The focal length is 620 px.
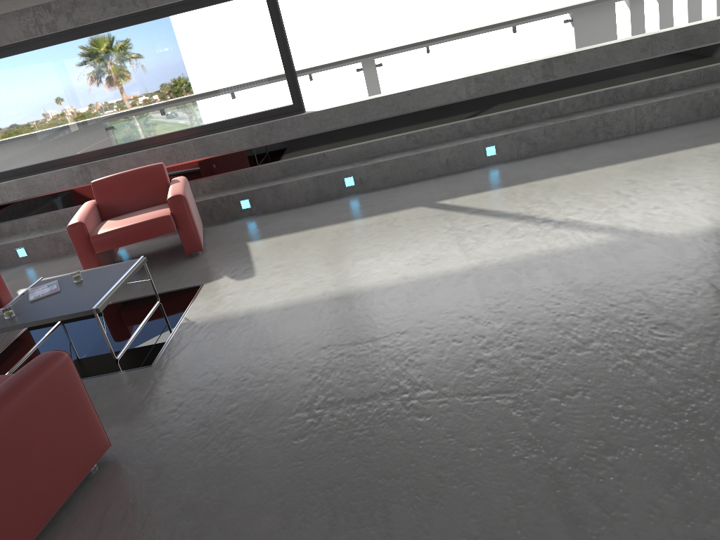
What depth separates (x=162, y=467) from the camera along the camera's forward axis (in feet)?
10.5

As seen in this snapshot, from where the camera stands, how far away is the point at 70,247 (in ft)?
25.1

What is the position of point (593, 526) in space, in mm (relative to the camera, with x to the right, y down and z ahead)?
(854, 936, 2278)

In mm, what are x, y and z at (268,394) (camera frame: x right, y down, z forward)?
(-534, 722, 3628)

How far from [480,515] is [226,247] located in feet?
15.0

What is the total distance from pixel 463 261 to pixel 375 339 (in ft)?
3.93

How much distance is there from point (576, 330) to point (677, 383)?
0.69 metres

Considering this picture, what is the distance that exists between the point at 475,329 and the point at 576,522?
158 centimetres

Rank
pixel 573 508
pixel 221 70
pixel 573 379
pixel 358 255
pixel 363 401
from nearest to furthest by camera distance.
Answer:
pixel 573 508
pixel 573 379
pixel 363 401
pixel 358 255
pixel 221 70

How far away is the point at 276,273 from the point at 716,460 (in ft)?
12.3

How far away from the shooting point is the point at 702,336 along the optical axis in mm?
3198

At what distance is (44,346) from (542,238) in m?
4.09

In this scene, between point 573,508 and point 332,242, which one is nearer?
point 573,508

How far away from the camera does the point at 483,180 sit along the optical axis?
261 inches

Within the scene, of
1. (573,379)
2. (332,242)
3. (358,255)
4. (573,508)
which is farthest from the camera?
(332,242)

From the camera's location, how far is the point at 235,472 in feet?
9.95

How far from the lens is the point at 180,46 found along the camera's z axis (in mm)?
7269

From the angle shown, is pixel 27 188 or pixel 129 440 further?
pixel 27 188

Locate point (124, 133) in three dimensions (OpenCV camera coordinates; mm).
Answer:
(-2893, -1674, 7670)

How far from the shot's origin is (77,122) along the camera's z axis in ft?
25.0

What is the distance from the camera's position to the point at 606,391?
117 inches

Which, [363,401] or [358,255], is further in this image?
[358,255]

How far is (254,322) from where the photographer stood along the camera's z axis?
460 cm
